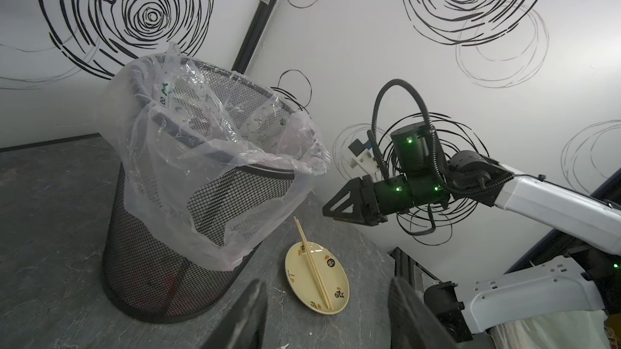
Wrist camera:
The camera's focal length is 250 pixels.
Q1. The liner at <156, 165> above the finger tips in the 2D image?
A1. yes

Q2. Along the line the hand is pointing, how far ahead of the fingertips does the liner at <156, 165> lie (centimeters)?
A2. approx. 11.2 cm

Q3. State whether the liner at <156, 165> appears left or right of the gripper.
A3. left

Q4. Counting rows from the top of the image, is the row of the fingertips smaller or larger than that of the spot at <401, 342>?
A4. smaller

